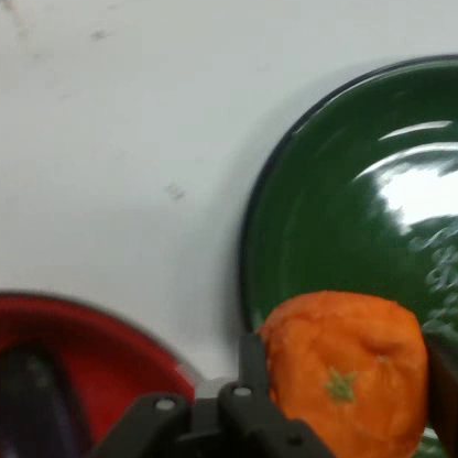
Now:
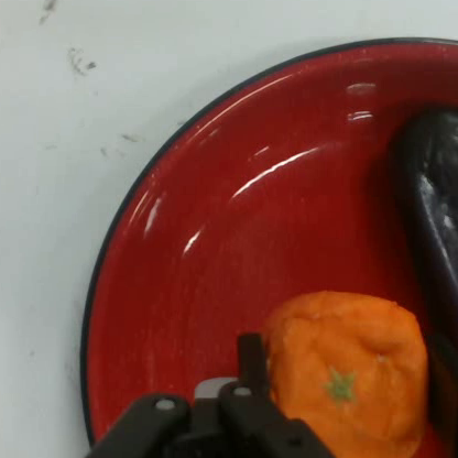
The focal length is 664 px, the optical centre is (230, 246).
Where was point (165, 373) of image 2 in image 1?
out of view
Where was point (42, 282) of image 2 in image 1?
out of view
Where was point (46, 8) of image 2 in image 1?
out of view
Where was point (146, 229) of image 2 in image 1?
out of view
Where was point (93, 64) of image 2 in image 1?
out of view
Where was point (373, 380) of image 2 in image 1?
moved
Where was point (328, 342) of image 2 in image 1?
moved
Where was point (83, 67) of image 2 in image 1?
out of view
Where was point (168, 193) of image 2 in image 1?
out of view
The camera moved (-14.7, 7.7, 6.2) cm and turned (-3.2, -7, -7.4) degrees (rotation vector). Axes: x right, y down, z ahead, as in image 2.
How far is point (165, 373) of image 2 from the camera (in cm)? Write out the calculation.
Same point in image 1: out of view, so can't triangulate
Depth by eye ≈ 28.0 cm
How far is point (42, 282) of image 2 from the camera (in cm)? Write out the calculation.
Same point in image 1: out of view, so can't triangulate
Depth by eye ≈ 30.4 cm
